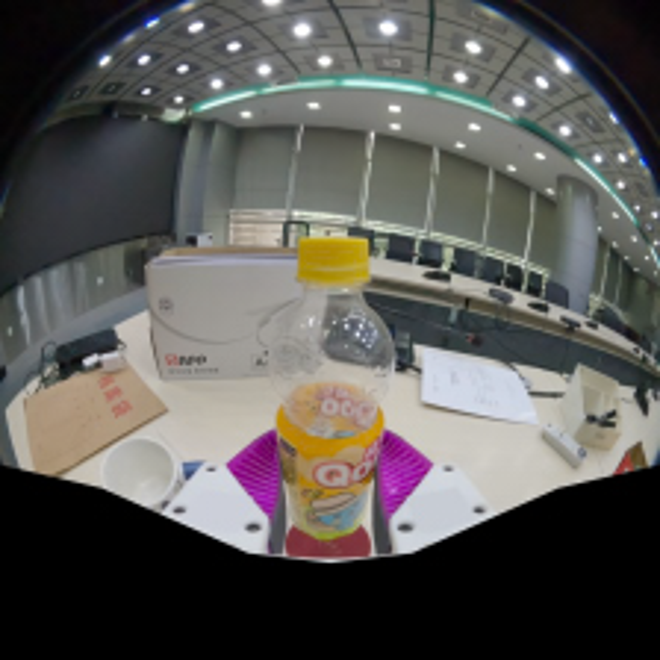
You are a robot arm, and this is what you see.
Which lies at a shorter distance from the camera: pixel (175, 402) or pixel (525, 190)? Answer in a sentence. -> Pixel (175, 402) and pixel (525, 190) differ in depth, and the closer of them is pixel (175, 402).
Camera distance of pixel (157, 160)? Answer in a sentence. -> The distance from the camera to pixel (157, 160) comes out to 2563 millimetres.
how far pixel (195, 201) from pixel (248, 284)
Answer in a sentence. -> Measured in 3D, the distance from pixel (195, 201) to pixel (248, 284) is 4446 millimetres.
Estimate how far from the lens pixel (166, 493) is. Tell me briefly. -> Pixel (166, 493) sits 151 millimetres from the camera.
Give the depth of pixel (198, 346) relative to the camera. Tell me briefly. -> The picture puts pixel (198, 346) at a depth of 404 millimetres.
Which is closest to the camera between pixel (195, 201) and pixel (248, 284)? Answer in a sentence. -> Out of pixel (195, 201) and pixel (248, 284), closest to the camera is pixel (248, 284).
